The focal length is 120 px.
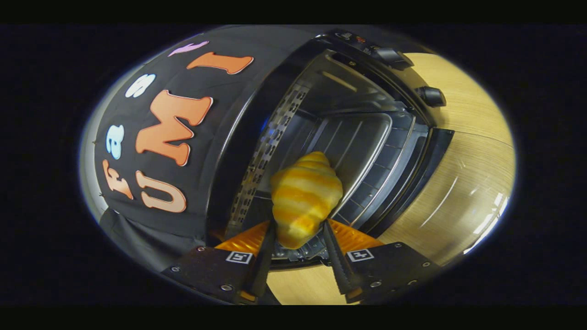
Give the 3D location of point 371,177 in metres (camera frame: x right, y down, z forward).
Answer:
(0.125, -0.012, 0.108)

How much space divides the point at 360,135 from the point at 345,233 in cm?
13.2

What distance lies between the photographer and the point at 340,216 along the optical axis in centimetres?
14.0

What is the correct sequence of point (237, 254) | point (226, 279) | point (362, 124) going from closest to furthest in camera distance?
point (226, 279) → point (237, 254) → point (362, 124)

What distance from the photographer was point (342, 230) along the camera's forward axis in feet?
0.34

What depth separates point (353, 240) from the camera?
81mm

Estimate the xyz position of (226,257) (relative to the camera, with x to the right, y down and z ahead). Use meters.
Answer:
(-0.035, 0.052, 0.068)

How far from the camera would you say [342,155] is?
0.14 metres

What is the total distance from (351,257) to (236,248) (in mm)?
95

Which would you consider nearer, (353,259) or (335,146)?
(353,259)

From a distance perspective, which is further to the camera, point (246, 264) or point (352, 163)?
point (352, 163)

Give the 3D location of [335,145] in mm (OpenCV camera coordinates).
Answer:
(98, -66, 159)

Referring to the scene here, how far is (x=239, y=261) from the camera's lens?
0.07 meters

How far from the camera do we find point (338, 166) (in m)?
0.15

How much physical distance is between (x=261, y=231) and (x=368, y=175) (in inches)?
5.92

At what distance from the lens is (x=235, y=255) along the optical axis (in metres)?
0.07

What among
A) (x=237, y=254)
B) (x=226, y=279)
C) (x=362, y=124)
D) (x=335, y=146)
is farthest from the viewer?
(x=335, y=146)

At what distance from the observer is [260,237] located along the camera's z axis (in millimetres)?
109

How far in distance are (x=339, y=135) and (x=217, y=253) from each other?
0.22m

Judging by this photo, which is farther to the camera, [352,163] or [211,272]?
[352,163]

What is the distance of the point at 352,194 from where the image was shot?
127mm

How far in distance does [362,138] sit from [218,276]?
0.683ft

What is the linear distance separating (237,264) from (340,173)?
161 millimetres
